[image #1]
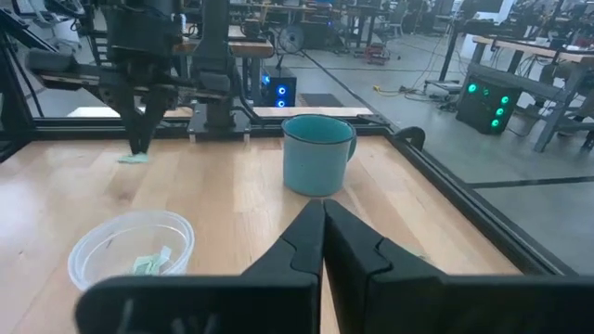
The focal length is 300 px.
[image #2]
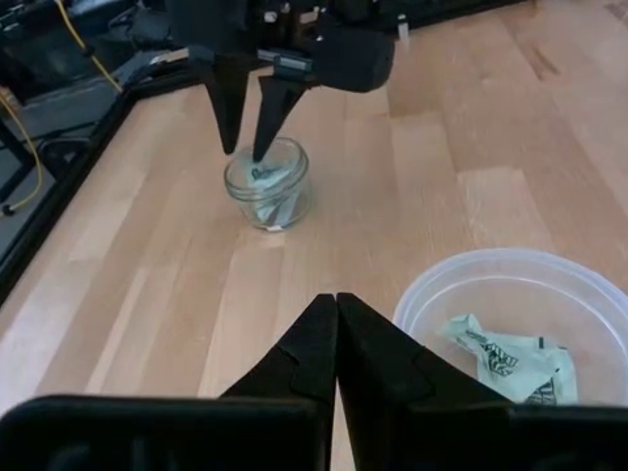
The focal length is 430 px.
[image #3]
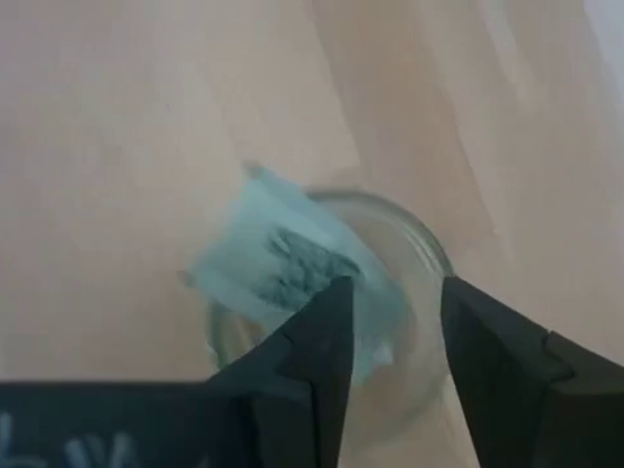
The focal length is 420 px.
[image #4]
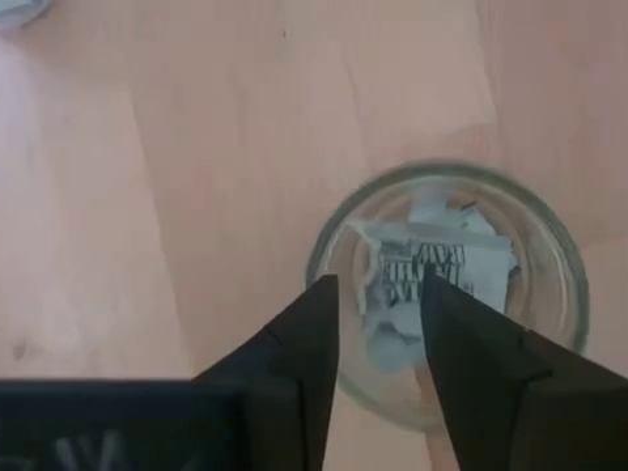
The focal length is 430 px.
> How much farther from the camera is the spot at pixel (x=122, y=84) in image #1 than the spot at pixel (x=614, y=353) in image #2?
10.6 centimeters.
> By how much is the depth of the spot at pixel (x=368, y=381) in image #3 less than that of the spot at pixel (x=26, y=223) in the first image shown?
21.4 centimeters.
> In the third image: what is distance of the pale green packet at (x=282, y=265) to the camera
12.4 centimeters.
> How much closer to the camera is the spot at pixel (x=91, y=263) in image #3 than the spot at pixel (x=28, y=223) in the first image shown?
22.3 centimeters.
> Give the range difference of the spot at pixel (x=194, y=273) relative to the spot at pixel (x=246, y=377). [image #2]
28.5 centimeters.
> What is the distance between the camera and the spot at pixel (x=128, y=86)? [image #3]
16.0 centimeters.
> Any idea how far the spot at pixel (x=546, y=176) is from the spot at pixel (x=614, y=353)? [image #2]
17.3 centimeters.
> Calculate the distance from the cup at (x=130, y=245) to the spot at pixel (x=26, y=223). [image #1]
16.6 centimeters.
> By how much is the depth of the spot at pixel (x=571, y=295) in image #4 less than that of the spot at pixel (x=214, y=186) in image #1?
34.9 centimeters.
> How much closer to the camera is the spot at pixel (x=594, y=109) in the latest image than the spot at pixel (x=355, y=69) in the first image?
444.6 centimeters.
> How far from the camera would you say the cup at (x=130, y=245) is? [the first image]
32.5 centimeters.
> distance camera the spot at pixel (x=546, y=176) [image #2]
32.9 centimeters.
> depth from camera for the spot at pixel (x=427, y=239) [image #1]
39.5 centimeters.
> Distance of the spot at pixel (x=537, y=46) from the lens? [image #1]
277.6 centimeters.
